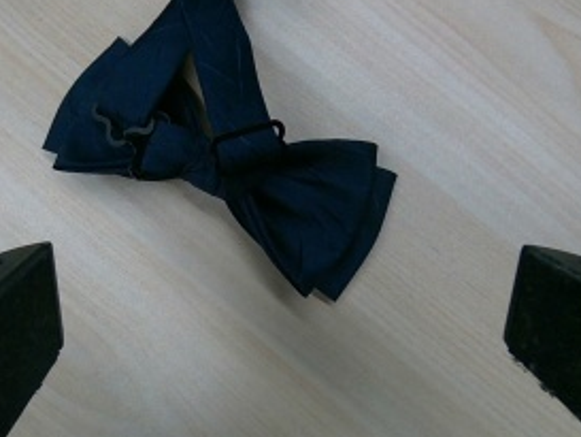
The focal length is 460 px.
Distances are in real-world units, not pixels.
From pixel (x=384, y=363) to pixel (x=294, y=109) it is 9.4 cm.
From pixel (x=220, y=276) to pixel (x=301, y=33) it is 9.2 cm.
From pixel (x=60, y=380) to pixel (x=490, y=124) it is 17.7 cm.
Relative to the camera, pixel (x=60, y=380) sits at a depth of 15.6 cm.
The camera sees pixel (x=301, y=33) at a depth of 16.9 cm.
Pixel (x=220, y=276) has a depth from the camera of 16.2 cm.
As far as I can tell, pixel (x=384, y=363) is 16.2 cm from the camera.
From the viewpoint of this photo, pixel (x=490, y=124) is 17.0 cm away.
